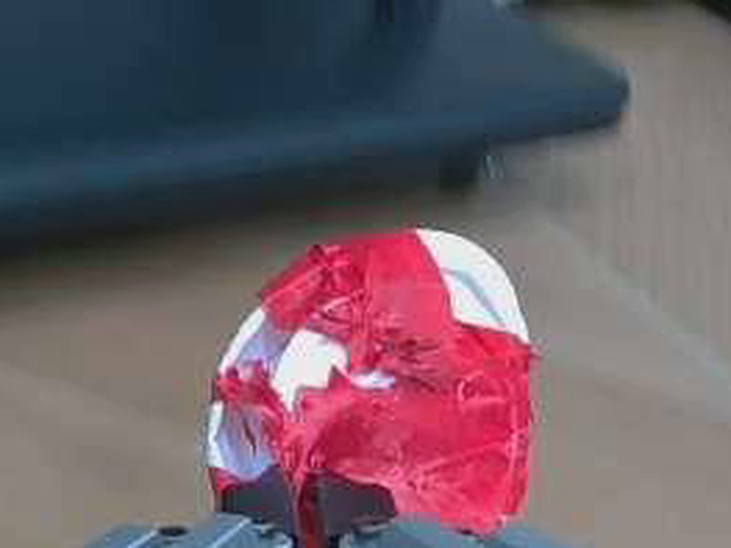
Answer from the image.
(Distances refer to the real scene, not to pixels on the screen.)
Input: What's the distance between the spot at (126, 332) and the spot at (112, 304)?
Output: 0.9 inches.
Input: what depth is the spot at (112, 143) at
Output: 19.3 inches.
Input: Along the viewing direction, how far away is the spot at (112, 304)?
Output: 21.0 inches.
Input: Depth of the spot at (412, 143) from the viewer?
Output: 22.5 inches.
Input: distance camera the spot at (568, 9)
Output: 40.2 inches.
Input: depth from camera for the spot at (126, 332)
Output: 20.4 inches.
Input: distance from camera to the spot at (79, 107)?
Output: 20.2 inches.
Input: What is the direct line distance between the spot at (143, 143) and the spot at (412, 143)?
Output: 5.8 inches.
